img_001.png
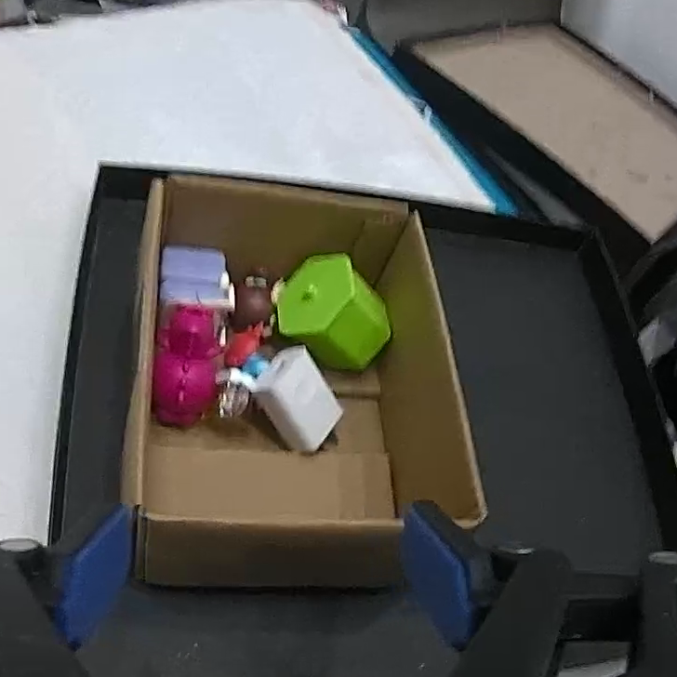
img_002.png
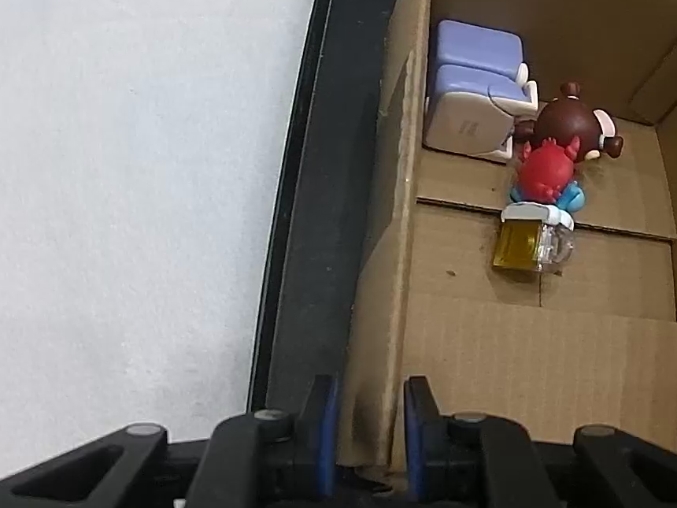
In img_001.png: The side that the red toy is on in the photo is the left.
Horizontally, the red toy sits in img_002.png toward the right.
